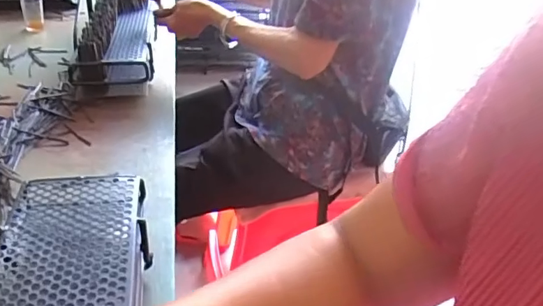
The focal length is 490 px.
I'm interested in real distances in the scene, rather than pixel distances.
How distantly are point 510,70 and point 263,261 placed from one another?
0.190 m

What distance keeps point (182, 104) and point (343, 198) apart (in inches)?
16.10

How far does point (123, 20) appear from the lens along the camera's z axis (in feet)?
3.587

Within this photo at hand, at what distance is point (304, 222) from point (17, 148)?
21.53 inches

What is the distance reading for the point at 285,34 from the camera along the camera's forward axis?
0.822 m

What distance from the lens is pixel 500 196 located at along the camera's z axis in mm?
266

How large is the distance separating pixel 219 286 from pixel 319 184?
2.074 ft

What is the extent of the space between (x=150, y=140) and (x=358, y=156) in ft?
1.254

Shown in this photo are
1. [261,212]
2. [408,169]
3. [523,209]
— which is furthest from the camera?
[261,212]

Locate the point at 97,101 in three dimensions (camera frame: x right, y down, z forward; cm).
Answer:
(-33.5, -9.9, 90.4)

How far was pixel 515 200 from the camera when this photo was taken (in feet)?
0.858

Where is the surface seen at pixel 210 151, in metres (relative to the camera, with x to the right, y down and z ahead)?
(-0.115, -0.002, 0.900)

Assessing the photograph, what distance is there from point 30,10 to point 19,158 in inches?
28.57

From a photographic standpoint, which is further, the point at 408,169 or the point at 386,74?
the point at 386,74

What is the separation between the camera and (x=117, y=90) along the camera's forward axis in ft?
2.993

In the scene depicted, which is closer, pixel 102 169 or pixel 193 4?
pixel 102 169

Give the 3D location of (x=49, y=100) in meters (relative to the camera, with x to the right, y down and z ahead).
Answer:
(-0.422, -0.100, 0.879)

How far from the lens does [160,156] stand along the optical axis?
0.792 m

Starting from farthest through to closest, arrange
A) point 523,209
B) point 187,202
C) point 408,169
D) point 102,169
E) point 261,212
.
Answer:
1. point 261,212
2. point 187,202
3. point 102,169
4. point 408,169
5. point 523,209

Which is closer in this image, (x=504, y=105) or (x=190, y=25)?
(x=504, y=105)

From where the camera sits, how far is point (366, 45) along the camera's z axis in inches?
31.54

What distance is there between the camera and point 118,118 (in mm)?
875

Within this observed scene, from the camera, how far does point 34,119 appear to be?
81.2cm
